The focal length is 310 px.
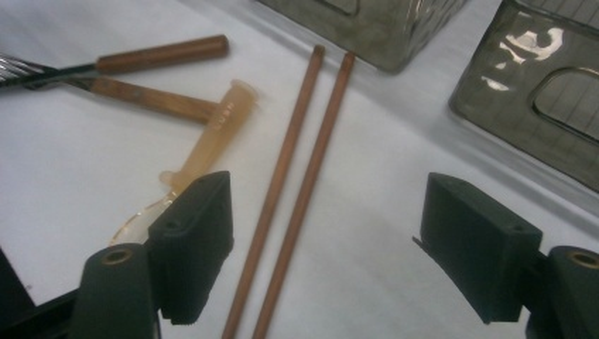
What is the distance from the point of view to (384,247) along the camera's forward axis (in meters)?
0.162

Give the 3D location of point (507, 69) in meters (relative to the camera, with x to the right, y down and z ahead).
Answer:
(0.099, -0.047, 0.145)

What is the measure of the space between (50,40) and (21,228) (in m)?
0.167

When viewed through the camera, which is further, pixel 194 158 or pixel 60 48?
pixel 60 48

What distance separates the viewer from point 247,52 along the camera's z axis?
9.05 inches

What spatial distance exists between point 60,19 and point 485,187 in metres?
0.359

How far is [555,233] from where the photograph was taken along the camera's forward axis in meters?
0.157

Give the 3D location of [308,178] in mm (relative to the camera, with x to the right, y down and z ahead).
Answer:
(6, 5, 181)

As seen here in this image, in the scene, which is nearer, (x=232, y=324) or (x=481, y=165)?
(x=232, y=324)

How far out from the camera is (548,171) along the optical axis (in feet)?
0.559

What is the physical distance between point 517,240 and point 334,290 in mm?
106

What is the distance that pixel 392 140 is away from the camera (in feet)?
0.618

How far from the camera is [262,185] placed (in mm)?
183

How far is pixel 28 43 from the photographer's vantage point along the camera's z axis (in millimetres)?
258

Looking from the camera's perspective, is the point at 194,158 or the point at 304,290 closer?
the point at 304,290

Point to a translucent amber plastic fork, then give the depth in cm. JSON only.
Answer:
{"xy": [215, 133], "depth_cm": 18.6}

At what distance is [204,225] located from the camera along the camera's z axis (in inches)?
2.93
